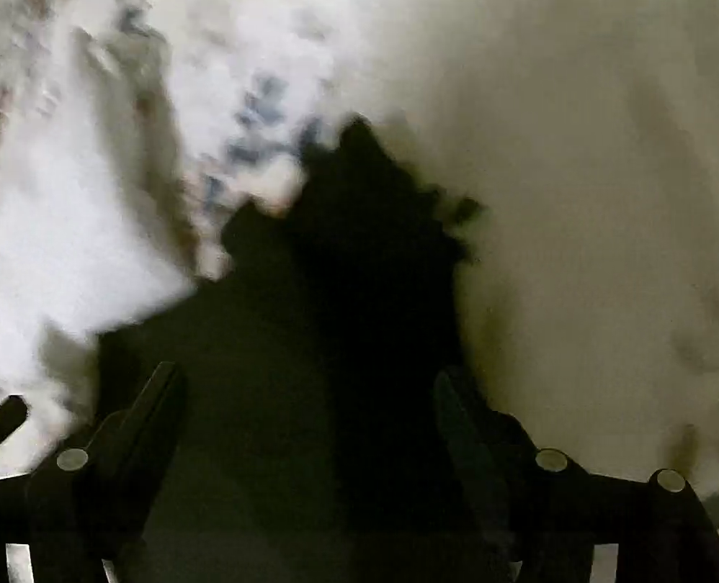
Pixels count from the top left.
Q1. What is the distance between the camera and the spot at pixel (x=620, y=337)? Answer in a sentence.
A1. In camera coordinates, the spot at pixel (x=620, y=337) has a depth of 6.0in.

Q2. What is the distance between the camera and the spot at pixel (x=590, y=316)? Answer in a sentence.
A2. In camera coordinates, the spot at pixel (x=590, y=316) has a depth of 6.2in.

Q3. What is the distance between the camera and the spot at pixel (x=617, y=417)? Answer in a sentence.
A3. In camera coordinates, the spot at pixel (x=617, y=417) has a depth of 5.9in.

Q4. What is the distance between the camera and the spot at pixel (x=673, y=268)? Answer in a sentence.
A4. In camera coordinates, the spot at pixel (x=673, y=268) has a depth of 5.6in.

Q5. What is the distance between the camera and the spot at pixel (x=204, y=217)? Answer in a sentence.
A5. In camera coordinates, the spot at pixel (x=204, y=217) has a depth of 10.5in.

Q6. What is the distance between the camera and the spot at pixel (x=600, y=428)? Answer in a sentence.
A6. In camera coordinates, the spot at pixel (x=600, y=428) has a depth of 6.1in.

